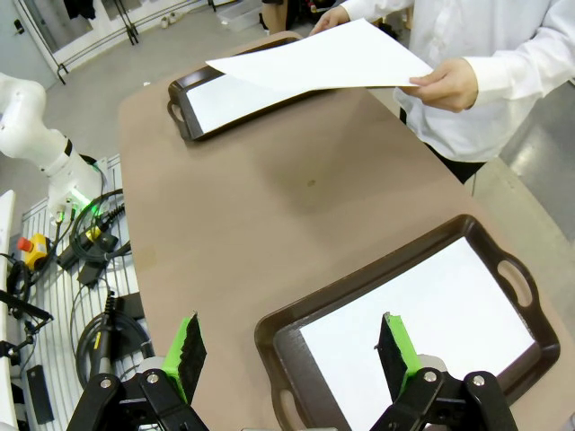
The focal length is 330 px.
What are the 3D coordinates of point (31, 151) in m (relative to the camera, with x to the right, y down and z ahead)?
(-0.610, -0.171, 0.584)

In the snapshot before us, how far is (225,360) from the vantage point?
43.9cm

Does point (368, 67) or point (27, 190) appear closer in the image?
point (368, 67)

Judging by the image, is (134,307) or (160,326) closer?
(160,326)

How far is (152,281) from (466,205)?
56.6 cm

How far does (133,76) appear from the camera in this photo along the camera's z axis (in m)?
2.656

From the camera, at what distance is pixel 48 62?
2.957 meters

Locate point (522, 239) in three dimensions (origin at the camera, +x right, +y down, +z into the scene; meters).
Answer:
(1.179, 0.081, 1.332)

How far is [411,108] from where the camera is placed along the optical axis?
2.463ft

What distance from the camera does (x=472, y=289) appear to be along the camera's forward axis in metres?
0.428

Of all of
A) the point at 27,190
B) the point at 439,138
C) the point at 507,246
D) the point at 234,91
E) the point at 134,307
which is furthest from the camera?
the point at 27,190

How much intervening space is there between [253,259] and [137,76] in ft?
9.572

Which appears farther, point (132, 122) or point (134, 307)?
point (132, 122)

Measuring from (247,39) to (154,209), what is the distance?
2.638 meters

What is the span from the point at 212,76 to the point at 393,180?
0.575m

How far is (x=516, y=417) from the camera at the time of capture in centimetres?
32.0

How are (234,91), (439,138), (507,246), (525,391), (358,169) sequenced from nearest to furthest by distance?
(525,391) < (507,246) < (358,169) < (439,138) < (234,91)

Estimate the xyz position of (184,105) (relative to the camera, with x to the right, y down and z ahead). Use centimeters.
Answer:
(-26.6, -30.2, 76.6)

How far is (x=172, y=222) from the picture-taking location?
583 mm

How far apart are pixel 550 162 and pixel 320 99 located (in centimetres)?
177.8

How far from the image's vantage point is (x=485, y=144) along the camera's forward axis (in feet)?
2.060

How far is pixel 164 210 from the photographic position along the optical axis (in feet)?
1.971

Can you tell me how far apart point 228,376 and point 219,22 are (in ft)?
11.648
